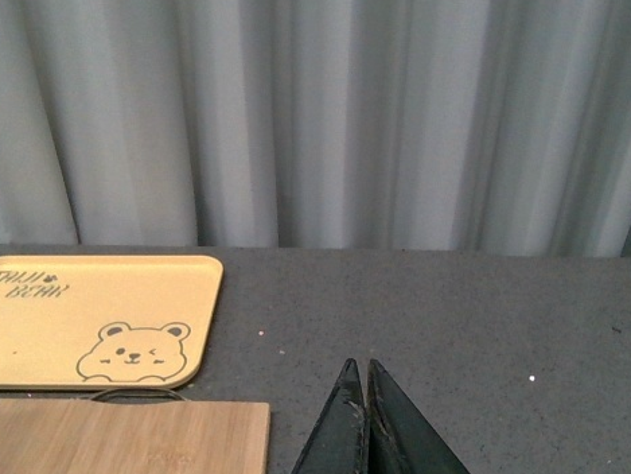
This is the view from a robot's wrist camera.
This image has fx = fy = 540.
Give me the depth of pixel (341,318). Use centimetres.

It's about 58.6 cm away.

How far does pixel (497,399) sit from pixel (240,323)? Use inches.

Looks like 10.6 in.

